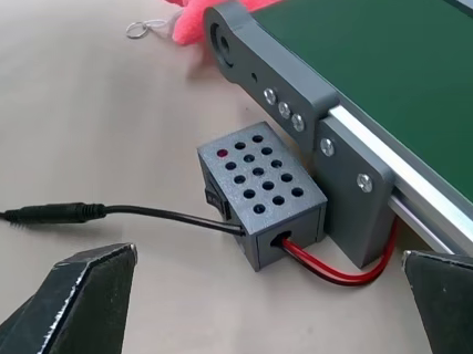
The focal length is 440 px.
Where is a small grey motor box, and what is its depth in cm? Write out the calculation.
Location: (261, 197)
Endpoints: (224, 218), (300, 165)
Size in pixels = sqrt((300 - 224)^2 + (218 - 165)^2) = 93 px
Physical size ≈ 4.3 cm
Depth = focal length * physical size / size in pixels = 440 * 4.3 / 93 = 20.3 cm
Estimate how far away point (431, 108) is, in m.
0.168
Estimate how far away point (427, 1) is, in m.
0.209
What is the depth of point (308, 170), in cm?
20.0
